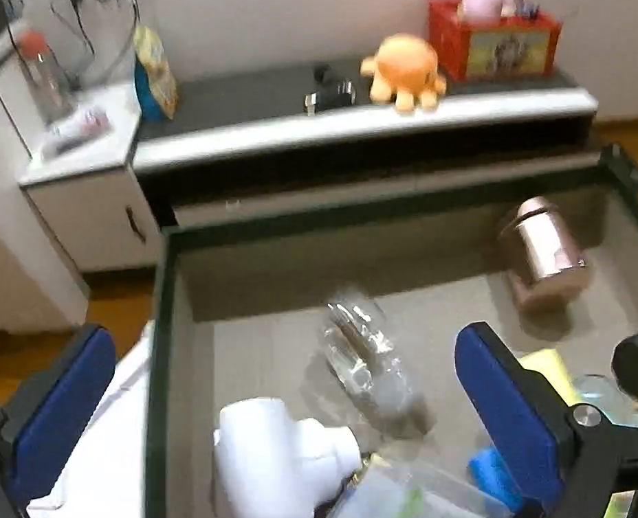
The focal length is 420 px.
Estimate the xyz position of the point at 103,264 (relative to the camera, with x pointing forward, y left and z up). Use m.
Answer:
(1.071, 0.595, -0.027)

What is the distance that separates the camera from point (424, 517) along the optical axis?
0.413ft

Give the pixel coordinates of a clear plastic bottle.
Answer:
(362, 356)

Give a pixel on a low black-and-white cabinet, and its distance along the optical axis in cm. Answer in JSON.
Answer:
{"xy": [359, 124], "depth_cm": 87.1}

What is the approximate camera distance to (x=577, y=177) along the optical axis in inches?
8.86

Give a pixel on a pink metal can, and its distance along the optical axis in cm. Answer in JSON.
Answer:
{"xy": [543, 257], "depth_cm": 20.4}

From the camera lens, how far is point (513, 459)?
81 millimetres

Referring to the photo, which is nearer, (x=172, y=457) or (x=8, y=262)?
(x=172, y=457)

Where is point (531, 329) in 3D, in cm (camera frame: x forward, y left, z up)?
(21.9, -12.2, -4.3)

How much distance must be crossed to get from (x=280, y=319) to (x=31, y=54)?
1.04 metres

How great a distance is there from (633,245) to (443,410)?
0.16 metres

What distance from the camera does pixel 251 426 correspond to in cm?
14.6

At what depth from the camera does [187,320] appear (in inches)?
8.79

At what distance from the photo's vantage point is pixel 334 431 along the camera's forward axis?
0.550 feet

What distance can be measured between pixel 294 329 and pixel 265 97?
2.847 ft

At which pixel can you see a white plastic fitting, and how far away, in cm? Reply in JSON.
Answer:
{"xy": [278, 462], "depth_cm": 14.3}

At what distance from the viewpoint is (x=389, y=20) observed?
40.38 inches

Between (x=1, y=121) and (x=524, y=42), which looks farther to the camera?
(x=524, y=42)

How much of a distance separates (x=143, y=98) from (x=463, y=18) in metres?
0.83

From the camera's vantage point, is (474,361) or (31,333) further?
(31,333)

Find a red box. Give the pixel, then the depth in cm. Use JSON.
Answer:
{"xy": [493, 40], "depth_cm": 89.0}

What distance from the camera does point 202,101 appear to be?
993 mm
